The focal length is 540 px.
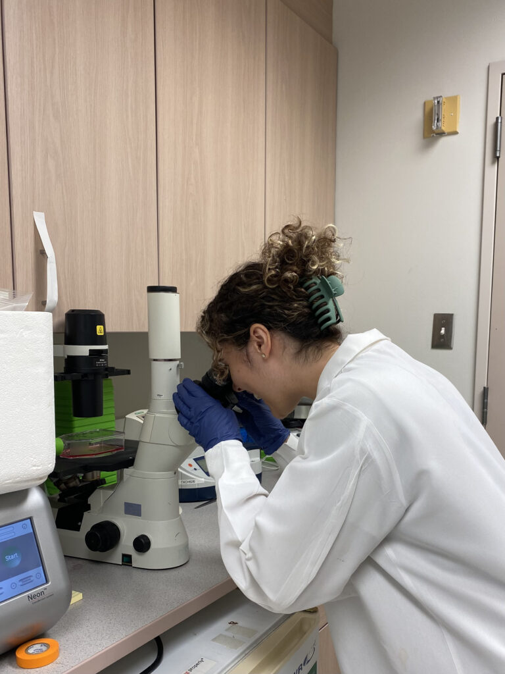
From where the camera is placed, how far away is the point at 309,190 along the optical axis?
2.07 meters

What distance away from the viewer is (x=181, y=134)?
1448 millimetres

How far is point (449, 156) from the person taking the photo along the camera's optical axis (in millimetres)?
2010

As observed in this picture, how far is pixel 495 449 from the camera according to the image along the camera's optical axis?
3.06ft

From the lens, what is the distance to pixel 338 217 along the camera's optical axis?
90.0 inches

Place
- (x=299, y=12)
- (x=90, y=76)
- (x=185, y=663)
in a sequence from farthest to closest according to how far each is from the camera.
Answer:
(x=299, y=12)
(x=90, y=76)
(x=185, y=663)

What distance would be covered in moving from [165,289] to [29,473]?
1.61ft

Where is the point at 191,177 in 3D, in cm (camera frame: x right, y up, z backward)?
(-17, 44, -149)

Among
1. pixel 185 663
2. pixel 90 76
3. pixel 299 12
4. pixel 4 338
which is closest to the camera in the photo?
pixel 4 338

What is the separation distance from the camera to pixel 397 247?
215 centimetres

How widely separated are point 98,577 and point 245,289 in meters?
0.68

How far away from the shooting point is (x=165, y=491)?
1180mm

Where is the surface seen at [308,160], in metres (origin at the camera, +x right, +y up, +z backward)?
(0.21, 0.67, -2.04)

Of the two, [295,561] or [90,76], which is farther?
[90,76]

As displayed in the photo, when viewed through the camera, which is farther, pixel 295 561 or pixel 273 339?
pixel 273 339

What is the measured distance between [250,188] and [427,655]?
4.38 ft

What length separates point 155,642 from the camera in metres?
1.08

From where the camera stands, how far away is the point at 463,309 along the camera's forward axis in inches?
79.0

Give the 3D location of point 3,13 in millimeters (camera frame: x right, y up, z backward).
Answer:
(-467, 606, -1010)

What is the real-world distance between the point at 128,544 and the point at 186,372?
1021mm

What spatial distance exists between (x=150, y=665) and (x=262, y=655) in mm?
216

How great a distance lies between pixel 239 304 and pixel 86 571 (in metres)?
0.67

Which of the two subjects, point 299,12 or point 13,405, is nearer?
point 13,405
